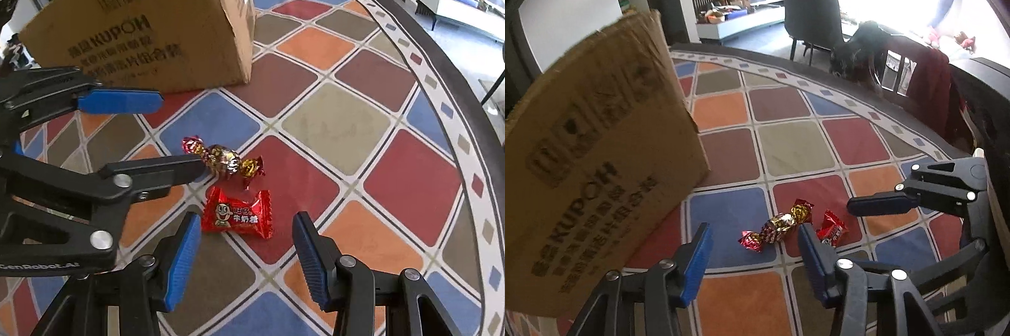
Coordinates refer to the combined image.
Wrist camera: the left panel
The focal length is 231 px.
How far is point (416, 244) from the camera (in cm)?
10.6
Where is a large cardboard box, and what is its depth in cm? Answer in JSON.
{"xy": [153, 21], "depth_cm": 14.3}
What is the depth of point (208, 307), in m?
0.115
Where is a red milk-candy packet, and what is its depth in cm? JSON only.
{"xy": [237, 214], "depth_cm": 12.7}
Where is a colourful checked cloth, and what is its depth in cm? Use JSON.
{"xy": [336, 121], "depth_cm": 16.5}
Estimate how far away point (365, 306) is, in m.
0.052
